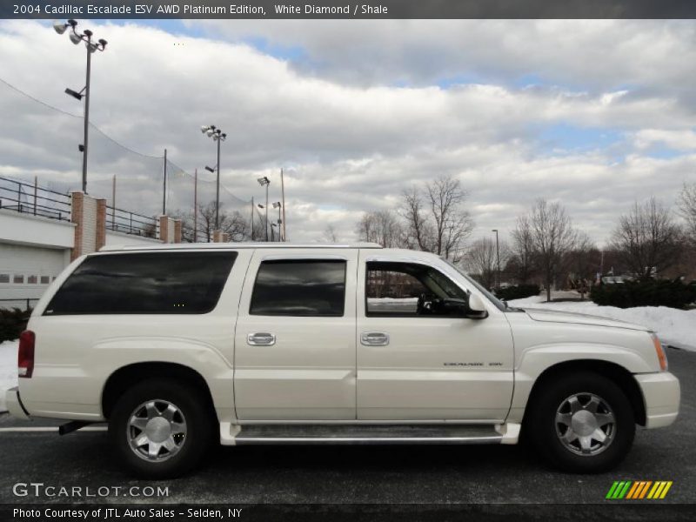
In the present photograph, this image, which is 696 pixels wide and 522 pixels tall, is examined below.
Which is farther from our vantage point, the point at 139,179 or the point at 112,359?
the point at 139,179

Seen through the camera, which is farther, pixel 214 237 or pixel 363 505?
pixel 214 237

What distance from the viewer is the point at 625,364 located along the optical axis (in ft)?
13.6

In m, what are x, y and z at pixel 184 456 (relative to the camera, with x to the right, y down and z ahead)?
(-1.31, 1.56, 4.10)

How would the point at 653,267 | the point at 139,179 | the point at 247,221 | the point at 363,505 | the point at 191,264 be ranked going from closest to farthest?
the point at 363,505, the point at 191,264, the point at 653,267, the point at 139,179, the point at 247,221

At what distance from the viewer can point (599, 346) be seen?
13.7 feet

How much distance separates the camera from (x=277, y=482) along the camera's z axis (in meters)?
4.09

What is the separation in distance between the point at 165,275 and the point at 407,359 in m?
2.19

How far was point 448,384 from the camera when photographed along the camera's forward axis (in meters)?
4.08

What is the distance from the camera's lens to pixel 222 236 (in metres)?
41.1

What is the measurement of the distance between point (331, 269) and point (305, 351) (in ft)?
2.50

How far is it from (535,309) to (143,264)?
11.9 ft

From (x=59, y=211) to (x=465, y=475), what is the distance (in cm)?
2168

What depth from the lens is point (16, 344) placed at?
11.7 meters

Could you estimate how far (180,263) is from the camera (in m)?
4.48

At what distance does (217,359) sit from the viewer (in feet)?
13.5

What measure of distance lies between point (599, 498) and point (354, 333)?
216cm

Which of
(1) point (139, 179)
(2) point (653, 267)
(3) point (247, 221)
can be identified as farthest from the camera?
(3) point (247, 221)

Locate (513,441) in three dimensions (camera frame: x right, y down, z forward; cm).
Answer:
(132, 143, 407)

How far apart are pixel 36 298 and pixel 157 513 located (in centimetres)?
1927

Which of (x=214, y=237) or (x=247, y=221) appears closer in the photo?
(x=214, y=237)

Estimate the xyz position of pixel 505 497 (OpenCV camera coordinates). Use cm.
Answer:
(116, 174, 378)

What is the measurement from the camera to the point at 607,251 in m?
65.2
